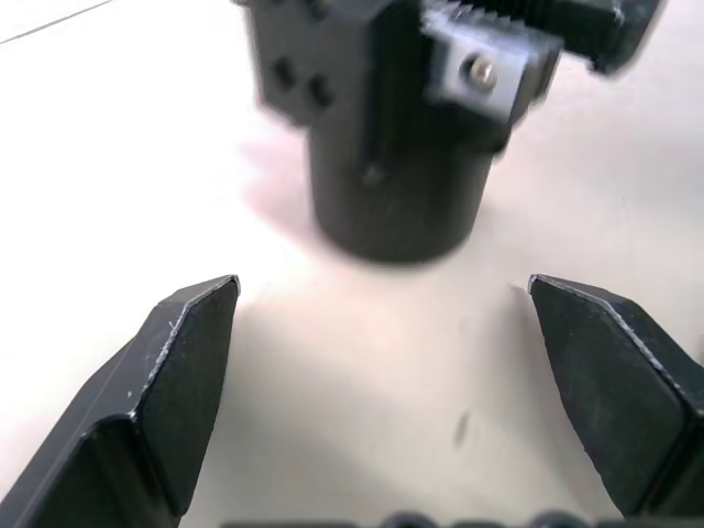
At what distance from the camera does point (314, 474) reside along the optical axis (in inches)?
3.16

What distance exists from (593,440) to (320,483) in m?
0.049

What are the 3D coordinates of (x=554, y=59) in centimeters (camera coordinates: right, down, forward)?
(3.1, -3.0, 6.6)

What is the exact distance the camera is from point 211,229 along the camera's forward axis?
123 mm

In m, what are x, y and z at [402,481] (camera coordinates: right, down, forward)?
(0.010, 0.042, 0.080)

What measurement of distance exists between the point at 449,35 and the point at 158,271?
89 millimetres

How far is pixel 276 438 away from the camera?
0.084 metres

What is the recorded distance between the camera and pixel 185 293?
0.086m

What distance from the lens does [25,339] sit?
100mm

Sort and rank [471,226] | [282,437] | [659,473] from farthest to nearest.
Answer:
[471,226], [282,437], [659,473]

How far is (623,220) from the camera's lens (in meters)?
0.122

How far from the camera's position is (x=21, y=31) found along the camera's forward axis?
0.701ft

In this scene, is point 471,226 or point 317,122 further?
point 471,226

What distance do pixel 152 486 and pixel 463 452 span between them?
0.180ft

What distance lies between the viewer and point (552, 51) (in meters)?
0.064

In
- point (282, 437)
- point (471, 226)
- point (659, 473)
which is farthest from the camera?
point (471, 226)

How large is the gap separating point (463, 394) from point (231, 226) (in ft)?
0.249

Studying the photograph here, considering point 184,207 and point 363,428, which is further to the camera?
point 184,207

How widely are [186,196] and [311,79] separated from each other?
75 mm

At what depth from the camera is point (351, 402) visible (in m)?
0.090

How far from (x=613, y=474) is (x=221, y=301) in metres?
0.078

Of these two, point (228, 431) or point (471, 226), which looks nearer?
point (228, 431)

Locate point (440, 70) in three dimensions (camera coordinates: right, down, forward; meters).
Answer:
(0.014, -0.028, 0.066)
